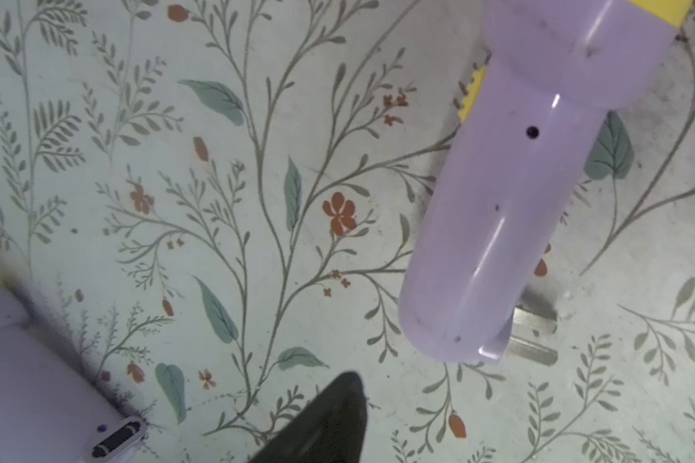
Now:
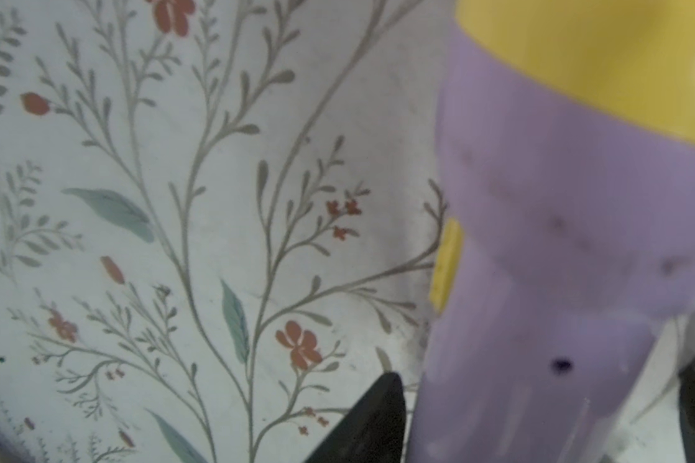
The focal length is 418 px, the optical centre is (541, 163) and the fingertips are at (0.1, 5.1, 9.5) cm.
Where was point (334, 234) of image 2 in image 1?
[385, 121]
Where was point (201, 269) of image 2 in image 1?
[274, 148]
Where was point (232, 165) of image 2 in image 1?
[319, 65]
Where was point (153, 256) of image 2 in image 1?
[238, 137]
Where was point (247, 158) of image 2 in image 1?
[332, 61]
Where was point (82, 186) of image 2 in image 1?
[196, 78]
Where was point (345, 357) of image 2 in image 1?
[375, 223]
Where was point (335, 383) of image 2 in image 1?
[362, 247]
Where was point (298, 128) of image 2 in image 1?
[374, 40]
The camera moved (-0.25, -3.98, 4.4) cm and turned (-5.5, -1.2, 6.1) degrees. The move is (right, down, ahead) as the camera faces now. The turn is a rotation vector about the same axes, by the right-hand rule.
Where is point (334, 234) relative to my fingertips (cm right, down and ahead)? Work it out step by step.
In image 1: (385, 121)
Lens distortion: small
With the camera's turn undone = (385, 121) rotated by (5.5, 1.2, -6.1) degrees = (387, 97)
Shift in y = 97 - 234 = -137 px
Pixels from centre = 97 - 163 = -66 px
Depth = (focal length * move down - pixels from centre * move ahead) / shift = (418 * (-3.98) - (-66) * 4.4) / (-137) = (-1663.64 - (-290.4)) / (-137) = -1373.24 / (-137) = 10.0 cm
Right of the camera = (x - centre x) * depth / focal length = (334 - 541) * 10.0 / 418 = -5.0 cm
Down from the camera = (y - centre y) * depth / focal length = (234 - 163) * 10.0 / 418 = 1.7 cm
Offset = (right, down, depth) - fingertips = (-5.0, 1.7, 10.0) - (0.1, 5.1, 9.5) = (-5.1, -3.4, 0.5) cm
Between the fingers? no
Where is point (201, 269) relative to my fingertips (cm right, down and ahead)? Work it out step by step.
In image 1: (274, 148)
Lens distortion: small
With the camera's turn undone = (274, 148) rotated by (5.5, 1.2, -6.1) degrees = (283, 136)
Shift in y = 136 - 269 = -133 px
Pixels from centre = 136 - 163 = -27 px
Depth = (focal length * move down - pixels from centre * move ahead) / shift = (418 * (-3.98) - (-27) * 4.4) / (-133) = (-1663.64 - (-118.8)) / (-133) = -1544.84 / (-133) = 11.6 cm
Right of the camera: about -9.5 cm
Down from the camera: about 2.8 cm
Offset = (right, down, depth) - fingertips = (-9.5, 2.8, 11.6) - (0.1, 5.1, 9.5) = (-9.6, -2.3, 2.1) cm
Between the fingers? no
